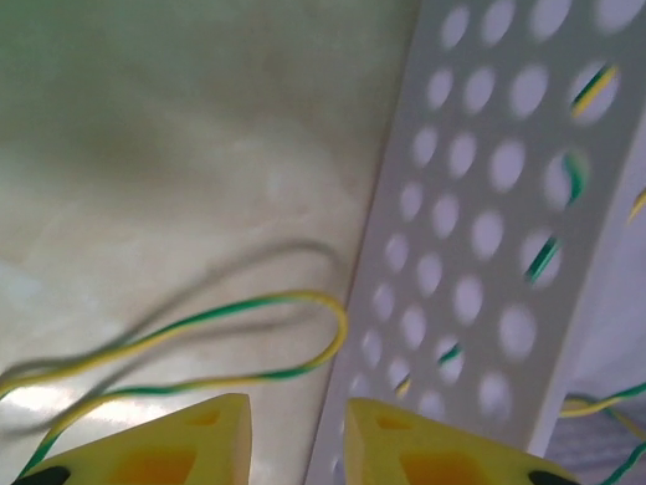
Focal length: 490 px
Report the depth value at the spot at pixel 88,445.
The spot at pixel 88,445 sits about 6.9 centimeters away.

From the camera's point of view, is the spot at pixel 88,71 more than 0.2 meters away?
No.

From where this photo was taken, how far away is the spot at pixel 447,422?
Around 10.6 centimeters.

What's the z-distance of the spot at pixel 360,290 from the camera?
15.2 centimeters.

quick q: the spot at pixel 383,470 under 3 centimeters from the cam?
No.

